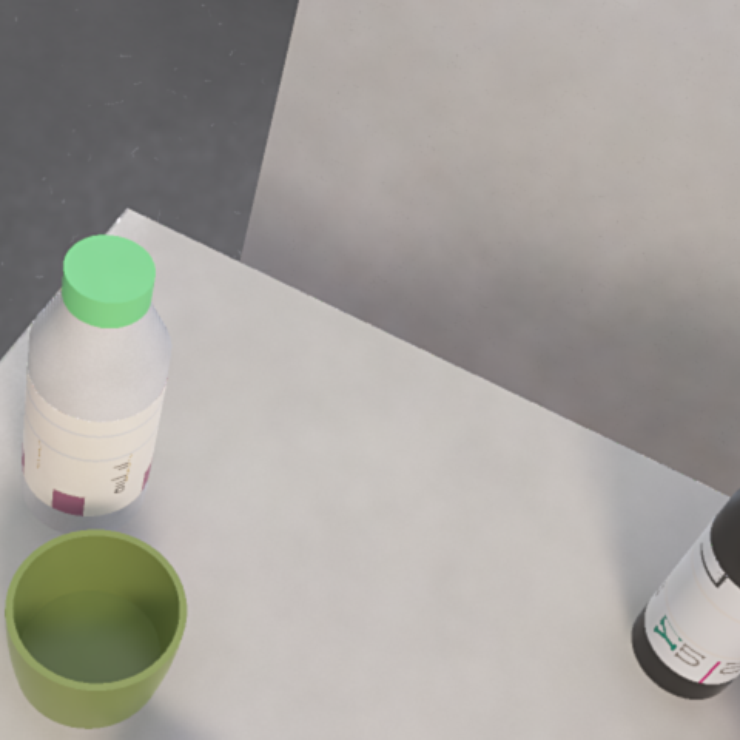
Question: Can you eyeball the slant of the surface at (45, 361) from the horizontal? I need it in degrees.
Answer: About 66 degrees.

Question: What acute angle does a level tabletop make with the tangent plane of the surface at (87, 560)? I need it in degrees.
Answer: About 85 degrees.

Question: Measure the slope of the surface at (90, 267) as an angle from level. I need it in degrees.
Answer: About 0 degrees.

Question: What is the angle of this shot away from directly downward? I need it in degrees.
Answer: About 40 degrees.

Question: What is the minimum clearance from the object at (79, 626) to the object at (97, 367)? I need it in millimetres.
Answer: About 21 mm.

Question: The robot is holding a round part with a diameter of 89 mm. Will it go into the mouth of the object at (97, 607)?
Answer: No.

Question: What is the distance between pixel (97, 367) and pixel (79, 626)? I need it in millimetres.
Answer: About 106 mm.

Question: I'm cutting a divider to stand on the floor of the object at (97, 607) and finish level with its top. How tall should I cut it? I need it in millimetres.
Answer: About 34 mm.

